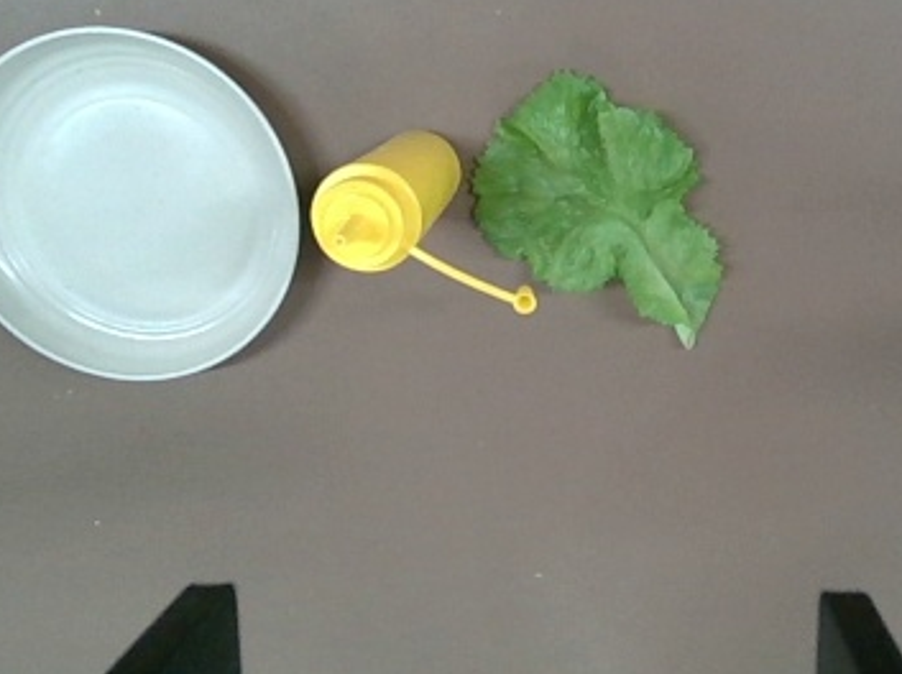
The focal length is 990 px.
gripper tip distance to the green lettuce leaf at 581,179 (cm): 39.4
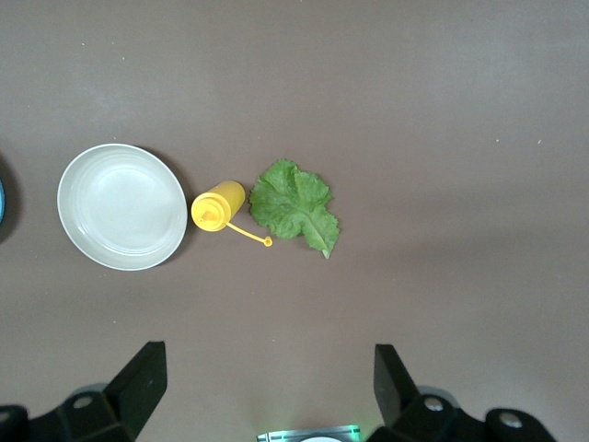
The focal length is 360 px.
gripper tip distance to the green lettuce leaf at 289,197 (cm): 39.5
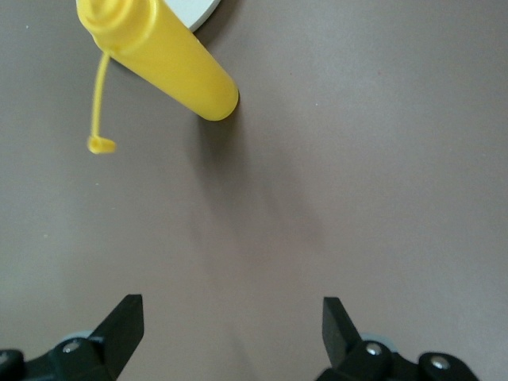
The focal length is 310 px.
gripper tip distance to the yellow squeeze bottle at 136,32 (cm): 15.8
